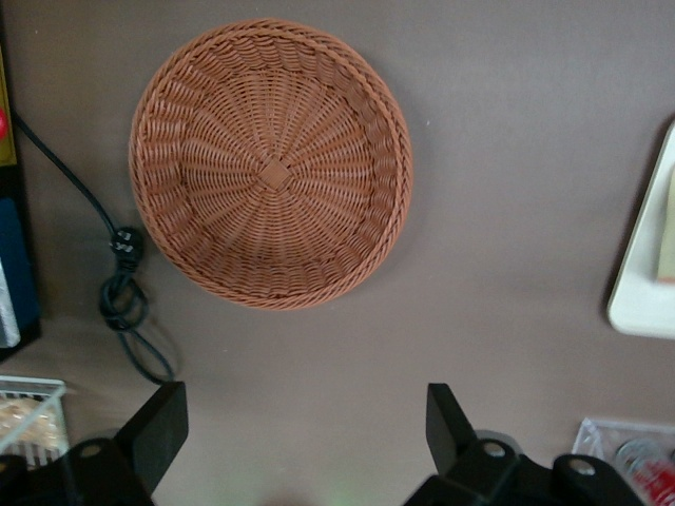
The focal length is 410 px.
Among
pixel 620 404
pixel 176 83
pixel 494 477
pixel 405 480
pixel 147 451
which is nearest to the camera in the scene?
pixel 494 477

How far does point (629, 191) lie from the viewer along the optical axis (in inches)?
18.02

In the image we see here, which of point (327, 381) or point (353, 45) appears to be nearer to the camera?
point (353, 45)

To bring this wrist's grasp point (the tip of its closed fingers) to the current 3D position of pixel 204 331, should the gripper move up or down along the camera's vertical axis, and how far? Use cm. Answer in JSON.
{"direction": "down", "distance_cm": 4.5}

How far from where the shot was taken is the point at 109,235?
50.3cm

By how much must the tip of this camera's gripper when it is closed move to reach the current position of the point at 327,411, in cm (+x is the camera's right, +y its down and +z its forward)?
(-0.6, 16.3, 41.1)

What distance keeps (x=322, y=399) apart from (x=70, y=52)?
51.2 centimetres

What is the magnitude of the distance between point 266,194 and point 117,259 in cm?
20.0

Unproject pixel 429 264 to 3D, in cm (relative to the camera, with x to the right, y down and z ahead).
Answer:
(10.8, 0.7, 49.6)

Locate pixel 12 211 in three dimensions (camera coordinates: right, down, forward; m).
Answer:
(-0.374, -0.054, 0.463)

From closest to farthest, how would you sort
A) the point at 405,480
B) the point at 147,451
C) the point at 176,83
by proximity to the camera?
the point at 147,451 < the point at 176,83 < the point at 405,480

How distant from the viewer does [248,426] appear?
0.590 metres

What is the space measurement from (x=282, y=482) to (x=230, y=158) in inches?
19.06

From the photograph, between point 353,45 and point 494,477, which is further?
point 353,45

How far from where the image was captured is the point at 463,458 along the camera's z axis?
10.2 cm

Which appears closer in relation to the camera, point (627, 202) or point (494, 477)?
point (494, 477)

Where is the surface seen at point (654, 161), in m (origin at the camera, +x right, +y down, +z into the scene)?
(0.345, -0.106, 0.447)

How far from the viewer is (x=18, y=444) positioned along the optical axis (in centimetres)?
59.8

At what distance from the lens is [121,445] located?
11.2cm

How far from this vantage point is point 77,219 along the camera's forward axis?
49.9 cm

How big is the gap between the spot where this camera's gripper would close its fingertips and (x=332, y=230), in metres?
0.324

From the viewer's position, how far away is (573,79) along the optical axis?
42.3 cm

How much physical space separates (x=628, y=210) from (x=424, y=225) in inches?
9.11

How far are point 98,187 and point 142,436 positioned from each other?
1.498 feet

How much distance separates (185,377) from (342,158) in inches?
14.62

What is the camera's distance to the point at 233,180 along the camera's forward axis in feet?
1.522

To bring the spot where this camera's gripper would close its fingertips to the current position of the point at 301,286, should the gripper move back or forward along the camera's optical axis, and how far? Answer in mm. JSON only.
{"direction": "forward", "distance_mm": 310}
